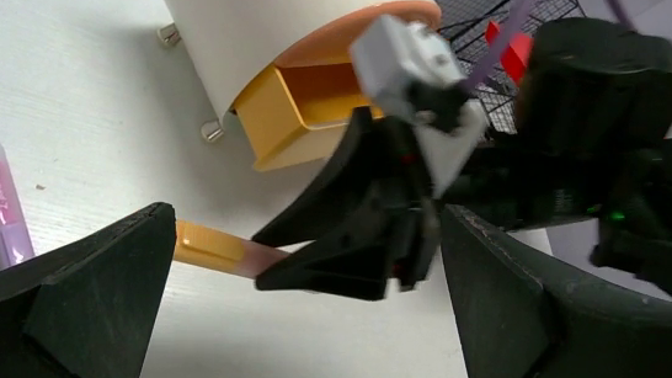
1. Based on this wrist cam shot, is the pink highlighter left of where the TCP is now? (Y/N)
Y
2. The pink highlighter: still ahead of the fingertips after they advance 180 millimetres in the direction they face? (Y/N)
N
